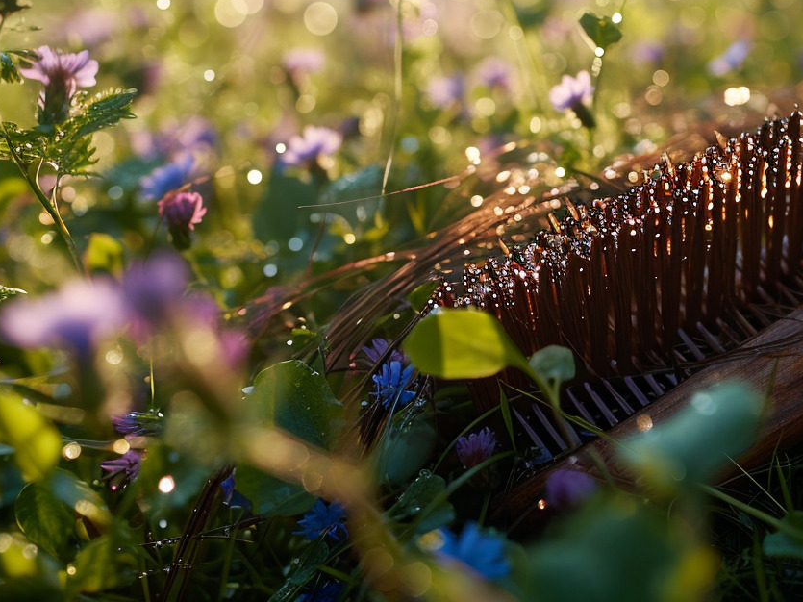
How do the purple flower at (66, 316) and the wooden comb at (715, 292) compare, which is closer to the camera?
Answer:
the purple flower
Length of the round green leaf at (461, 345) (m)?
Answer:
0.027 m
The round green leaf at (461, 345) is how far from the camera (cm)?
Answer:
25.4 cm
